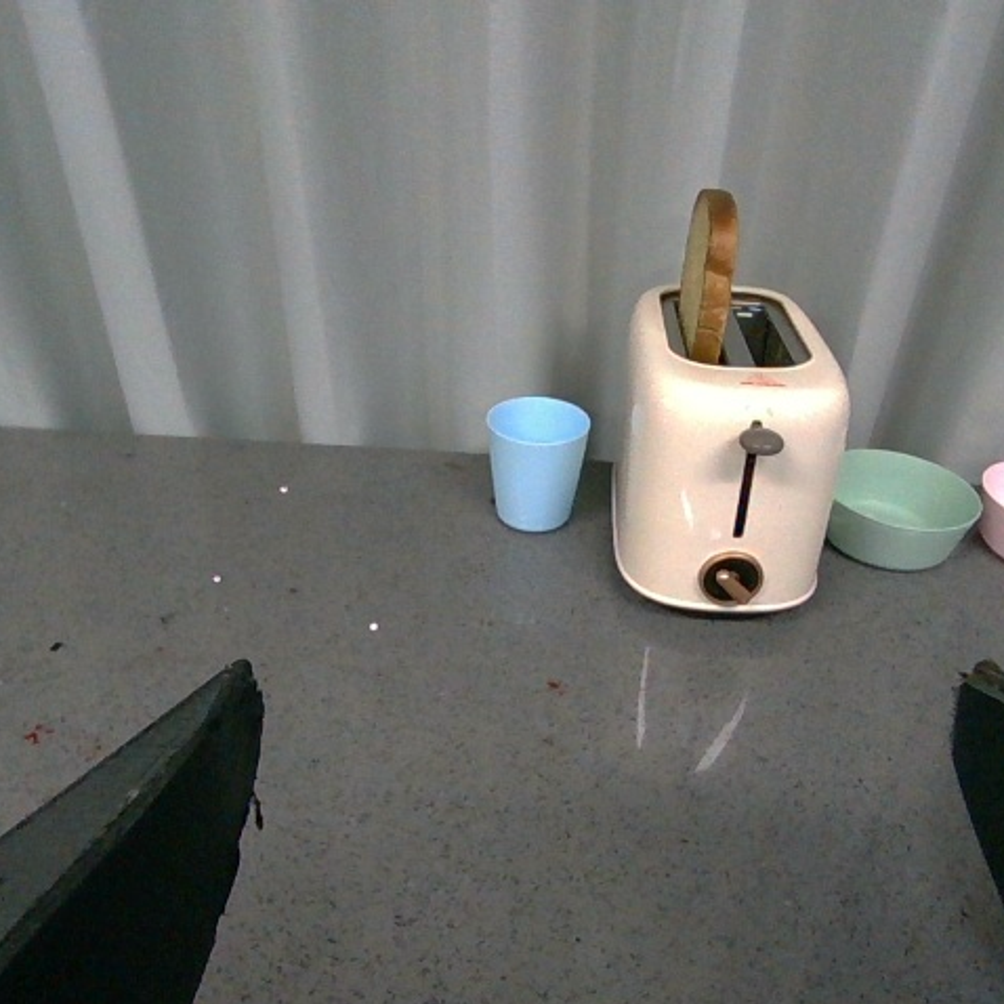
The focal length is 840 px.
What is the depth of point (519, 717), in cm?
47.7
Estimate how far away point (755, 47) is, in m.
0.58
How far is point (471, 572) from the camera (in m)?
0.59
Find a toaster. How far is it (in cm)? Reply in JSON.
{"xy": [731, 442], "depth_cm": 48.1}
